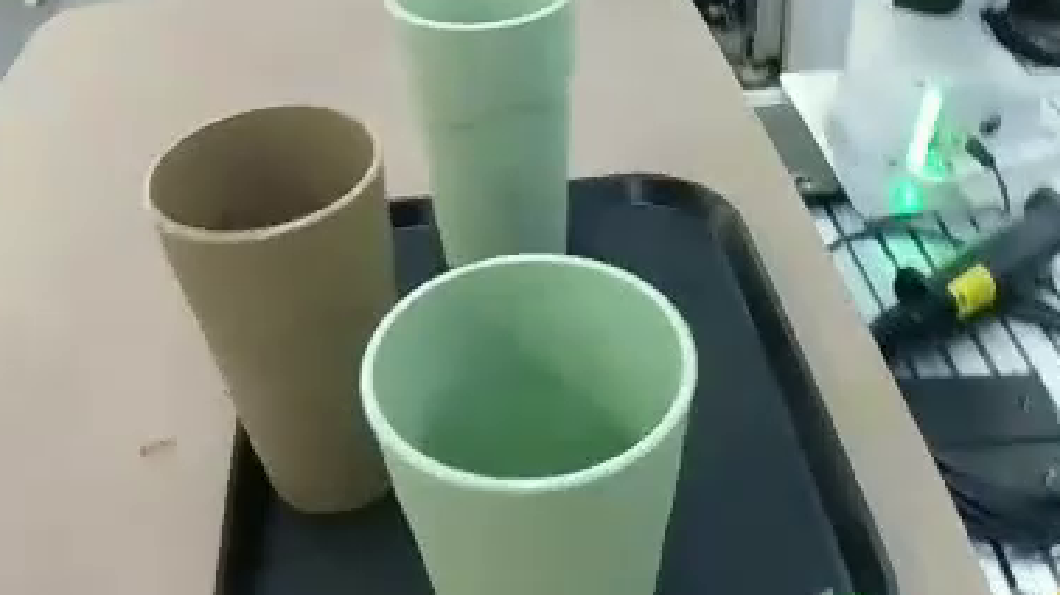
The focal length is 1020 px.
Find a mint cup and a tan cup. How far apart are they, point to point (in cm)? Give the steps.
Mint cup: pixel (528, 380), depth ≈ 32.0 cm
Tan cup: pixel (242, 192), depth ≈ 38.1 cm
Difference across the image ≈ 13.0 cm
Depth difference = 38.1 − 32.0 = 6.1 cm
Total distance = √(difference across the image² + depth difference²) = √(13.0² + 6.1²) = 14.4 cm
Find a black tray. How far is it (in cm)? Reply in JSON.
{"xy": [772, 534], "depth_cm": 40.4}
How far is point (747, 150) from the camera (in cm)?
62.7
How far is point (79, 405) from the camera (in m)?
0.477
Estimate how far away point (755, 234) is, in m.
0.559
